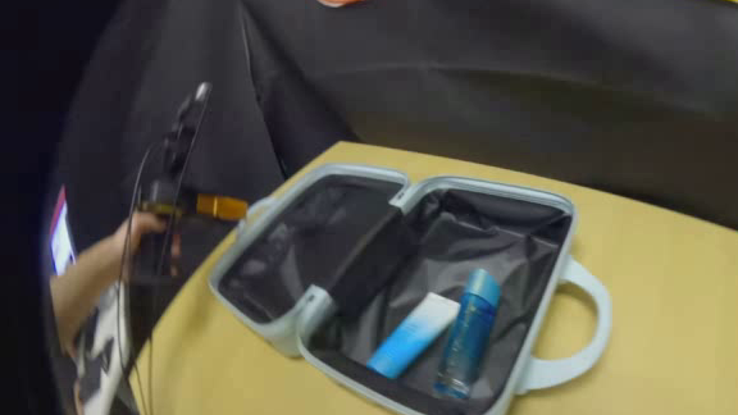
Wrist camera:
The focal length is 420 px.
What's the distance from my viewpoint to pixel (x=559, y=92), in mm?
524mm
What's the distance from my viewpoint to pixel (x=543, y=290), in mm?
370mm
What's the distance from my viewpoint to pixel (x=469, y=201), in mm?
512mm
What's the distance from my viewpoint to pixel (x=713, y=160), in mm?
394mm
